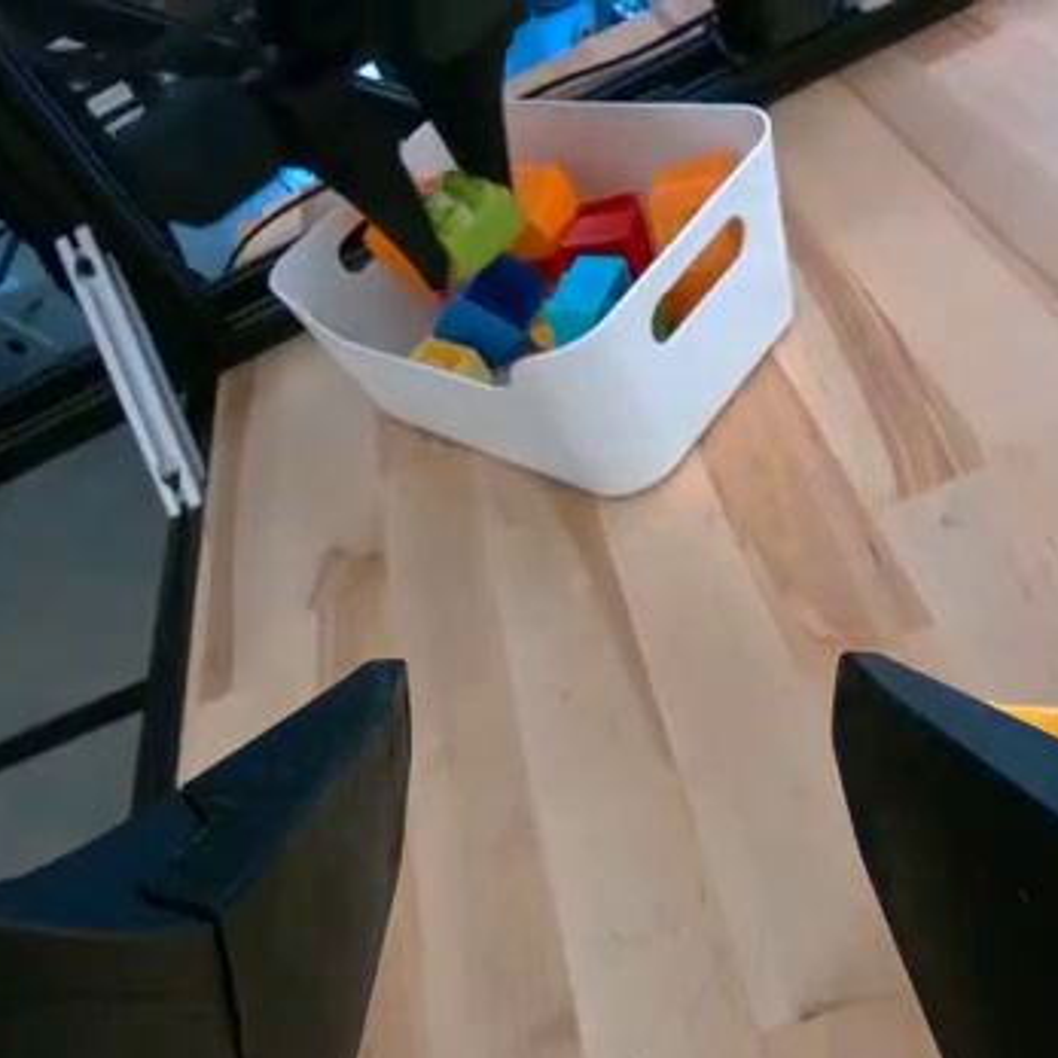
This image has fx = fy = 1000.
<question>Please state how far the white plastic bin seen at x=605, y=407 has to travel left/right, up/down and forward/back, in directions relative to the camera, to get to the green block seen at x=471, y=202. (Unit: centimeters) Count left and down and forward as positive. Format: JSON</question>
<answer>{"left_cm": 4.8, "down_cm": -8.1, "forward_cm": 3.5}</answer>
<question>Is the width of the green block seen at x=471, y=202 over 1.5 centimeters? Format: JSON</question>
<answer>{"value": true}</answer>
